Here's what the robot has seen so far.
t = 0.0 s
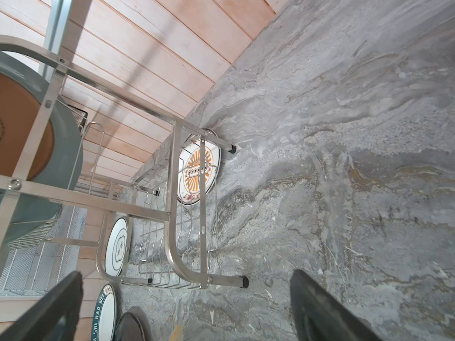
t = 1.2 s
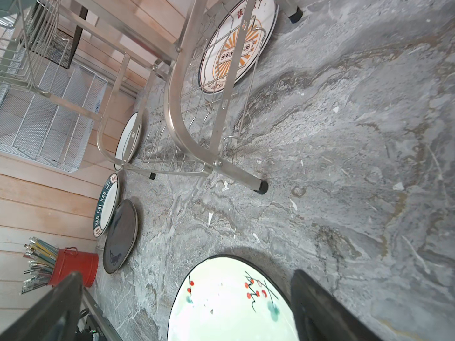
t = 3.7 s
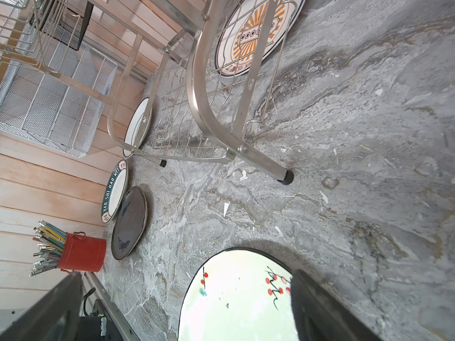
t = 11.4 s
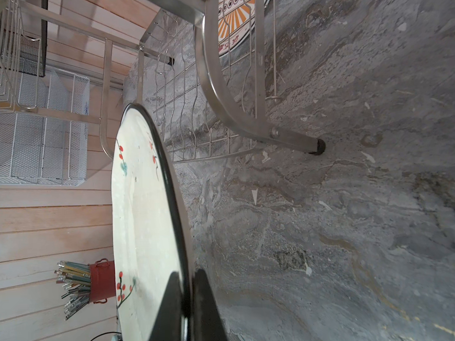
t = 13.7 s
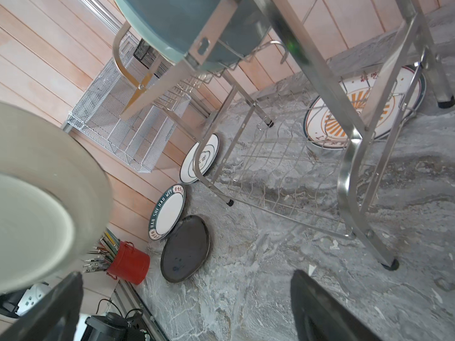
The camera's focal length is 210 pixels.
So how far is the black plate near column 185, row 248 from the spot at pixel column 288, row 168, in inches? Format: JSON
{"estimate_in": 12.4}
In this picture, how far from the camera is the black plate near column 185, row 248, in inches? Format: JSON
{"estimate_in": 22.1}
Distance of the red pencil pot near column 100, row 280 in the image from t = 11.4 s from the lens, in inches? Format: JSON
{"estimate_in": 20.8}
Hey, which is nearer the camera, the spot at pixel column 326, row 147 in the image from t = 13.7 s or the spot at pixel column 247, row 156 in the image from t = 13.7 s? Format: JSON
{"estimate": "spot at pixel column 326, row 147 in the image from t = 13.7 s"}
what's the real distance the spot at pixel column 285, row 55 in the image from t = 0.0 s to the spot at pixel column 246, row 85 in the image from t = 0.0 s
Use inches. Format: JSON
{"estimate_in": 3.6}
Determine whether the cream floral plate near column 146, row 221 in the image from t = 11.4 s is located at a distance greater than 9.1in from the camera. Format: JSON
{"estimate": false}
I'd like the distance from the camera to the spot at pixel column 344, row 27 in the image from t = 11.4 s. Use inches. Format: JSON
{"estimate_in": 8.9}
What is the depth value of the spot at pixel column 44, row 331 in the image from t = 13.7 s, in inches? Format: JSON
{"estimate_in": 2.2}
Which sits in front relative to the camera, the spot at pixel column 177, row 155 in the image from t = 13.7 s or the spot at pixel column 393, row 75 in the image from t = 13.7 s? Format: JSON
{"estimate": "spot at pixel column 393, row 75 in the image from t = 13.7 s"}
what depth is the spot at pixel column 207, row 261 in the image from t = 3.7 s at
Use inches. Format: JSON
{"estimate_in": 10.6}
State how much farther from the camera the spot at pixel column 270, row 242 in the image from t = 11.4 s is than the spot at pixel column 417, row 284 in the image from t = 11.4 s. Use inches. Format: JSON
{"estimate_in": 3.3}
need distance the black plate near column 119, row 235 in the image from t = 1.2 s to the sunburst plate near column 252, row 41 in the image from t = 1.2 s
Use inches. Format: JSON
{"estimate_in": 19.6}
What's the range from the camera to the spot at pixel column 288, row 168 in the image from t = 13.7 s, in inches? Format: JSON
{"estimate_in": 19.2}
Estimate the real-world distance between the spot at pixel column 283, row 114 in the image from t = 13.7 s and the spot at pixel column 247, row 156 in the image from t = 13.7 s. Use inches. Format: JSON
{"estimate_in": 5.5}
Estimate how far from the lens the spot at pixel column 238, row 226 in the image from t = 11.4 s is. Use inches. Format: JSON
{"estimate_in": 12.3}
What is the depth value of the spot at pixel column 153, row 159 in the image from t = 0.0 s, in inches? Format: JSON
{"estimate_in": 28.9}
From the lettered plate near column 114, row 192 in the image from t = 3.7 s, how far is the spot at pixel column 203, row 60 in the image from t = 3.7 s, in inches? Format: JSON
{"estimate_in": 25.7}
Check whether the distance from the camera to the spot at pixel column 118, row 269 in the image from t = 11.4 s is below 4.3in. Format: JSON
{"estimate": false}
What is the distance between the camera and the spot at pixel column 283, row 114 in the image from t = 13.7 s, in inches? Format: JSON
{"estimate_in": 23.5}
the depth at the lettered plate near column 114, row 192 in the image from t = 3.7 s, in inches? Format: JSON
{"estimate_in": 26.7}
